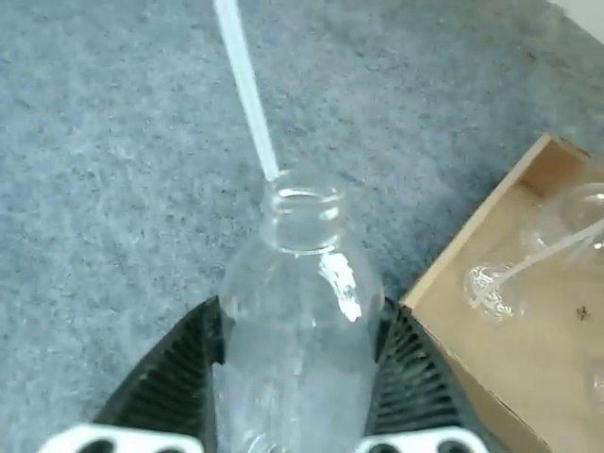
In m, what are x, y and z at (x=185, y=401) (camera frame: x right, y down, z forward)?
(-0.025, 0.034, 0.084)

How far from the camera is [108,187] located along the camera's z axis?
0.786ft

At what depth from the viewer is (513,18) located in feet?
1.20

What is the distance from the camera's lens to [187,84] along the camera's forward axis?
283 millimetres

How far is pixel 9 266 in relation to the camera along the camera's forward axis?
212mm

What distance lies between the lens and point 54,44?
28.4 centimetres

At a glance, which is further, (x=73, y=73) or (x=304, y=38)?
(x=304, y=38)

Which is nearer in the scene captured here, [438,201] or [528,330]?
[528,330]

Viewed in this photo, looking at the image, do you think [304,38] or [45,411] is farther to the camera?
[304,38]

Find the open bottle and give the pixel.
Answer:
(298, 283)

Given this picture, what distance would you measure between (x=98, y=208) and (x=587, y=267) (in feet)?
0.94

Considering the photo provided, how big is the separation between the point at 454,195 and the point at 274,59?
15.8 centimetres

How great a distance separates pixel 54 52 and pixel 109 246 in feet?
0.50

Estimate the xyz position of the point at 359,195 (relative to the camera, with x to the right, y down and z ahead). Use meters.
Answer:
(0.028, -0.019, 0.260)

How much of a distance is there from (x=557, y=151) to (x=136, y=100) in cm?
25.9

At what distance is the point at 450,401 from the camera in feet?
0.27

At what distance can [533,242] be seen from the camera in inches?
10.21

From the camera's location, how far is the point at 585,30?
37.5 cm
